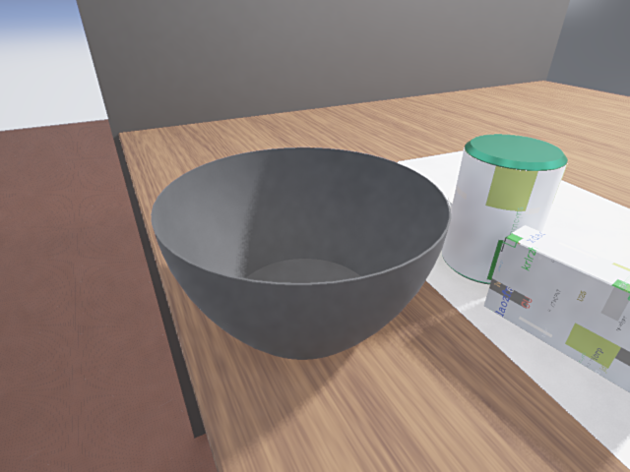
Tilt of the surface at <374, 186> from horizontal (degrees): 78 deg
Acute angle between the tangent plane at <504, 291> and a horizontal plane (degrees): 90 deg
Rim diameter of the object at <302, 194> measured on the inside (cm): 18.7 cm
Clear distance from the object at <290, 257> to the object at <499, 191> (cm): 4.2 cm
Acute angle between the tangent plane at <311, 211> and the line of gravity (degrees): 26 deg
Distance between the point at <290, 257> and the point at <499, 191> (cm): 17.9 cm
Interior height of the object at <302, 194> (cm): 9.2 cm
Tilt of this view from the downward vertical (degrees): 58 deg
